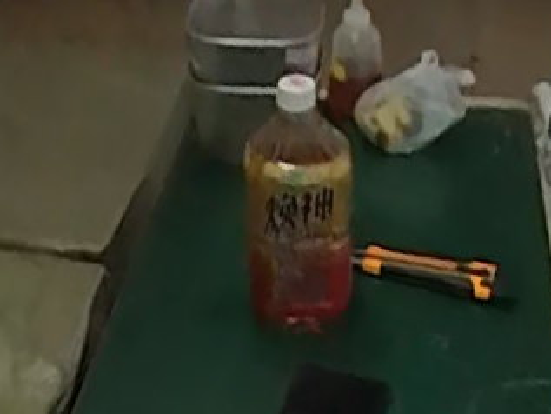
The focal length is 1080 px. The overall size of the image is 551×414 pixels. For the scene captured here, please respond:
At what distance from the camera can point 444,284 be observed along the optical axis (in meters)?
0.981

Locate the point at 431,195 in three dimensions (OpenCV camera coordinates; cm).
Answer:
(17.4, -1.3, 120.4)

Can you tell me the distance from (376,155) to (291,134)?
349mm

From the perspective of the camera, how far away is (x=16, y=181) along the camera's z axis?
1.358 metres

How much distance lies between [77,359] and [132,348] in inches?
2.28

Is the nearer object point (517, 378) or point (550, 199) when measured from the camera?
point (517, 378)

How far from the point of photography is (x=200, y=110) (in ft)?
3.820

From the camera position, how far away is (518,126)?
48.99 inches

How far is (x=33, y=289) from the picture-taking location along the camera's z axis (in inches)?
46.39

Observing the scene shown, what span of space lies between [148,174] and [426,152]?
0.328 metres

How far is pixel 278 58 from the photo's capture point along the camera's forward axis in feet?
3.504

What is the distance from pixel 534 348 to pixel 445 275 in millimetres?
104

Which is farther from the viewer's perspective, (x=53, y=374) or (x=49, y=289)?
(x=49, y=289)

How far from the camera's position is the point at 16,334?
44.13 inches

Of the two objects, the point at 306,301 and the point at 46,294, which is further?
the point at 46,294

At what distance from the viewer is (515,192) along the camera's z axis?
1115mm

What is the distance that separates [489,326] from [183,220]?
1.276 ft

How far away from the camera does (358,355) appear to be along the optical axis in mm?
930

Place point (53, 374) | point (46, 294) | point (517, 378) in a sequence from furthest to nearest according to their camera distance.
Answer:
point (46, 294), point (53, 374), point (517, 378)

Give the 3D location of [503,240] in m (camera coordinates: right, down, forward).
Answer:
(0.245, 0.036, 1.161)

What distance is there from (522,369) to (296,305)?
0.203 metres

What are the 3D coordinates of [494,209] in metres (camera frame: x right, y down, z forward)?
(0.233, 0.003, 1.150)

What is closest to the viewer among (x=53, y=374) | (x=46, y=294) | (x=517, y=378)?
(x=517, y=378)
